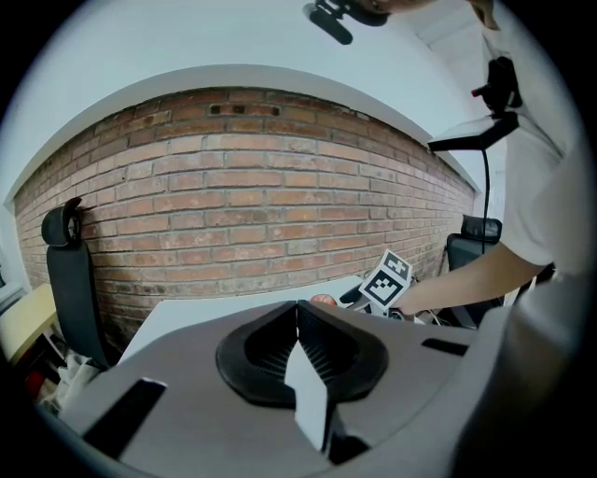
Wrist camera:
camera range to the spot at (x=405, y=163): 23 inches
nearer item, the spot at (x=417, y=190) vs the spot at (x=349, y=169): the spot at (x=349, y=169)
more distant: the spot at (x=388, y=183) or the spot at (x=215, y=163): the spot at (x=388, y=183)
distance from camera to the spot at (x=213, y=251): 16 inches
depth at the spot at (x=353, y=258): 23 inches
estimated 3D distance, the spot at (x=405, y=163) to the spot at (x=417, y=190): 7 inches
